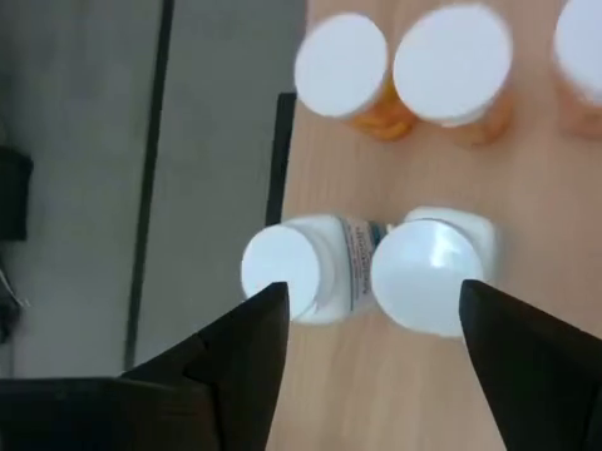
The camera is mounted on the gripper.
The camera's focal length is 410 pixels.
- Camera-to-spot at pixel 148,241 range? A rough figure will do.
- About 166 cm
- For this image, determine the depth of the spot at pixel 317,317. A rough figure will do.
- About 18 cm
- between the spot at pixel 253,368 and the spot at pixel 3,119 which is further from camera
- The spot at pixel 3,119
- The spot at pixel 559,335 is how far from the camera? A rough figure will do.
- About 7 cm
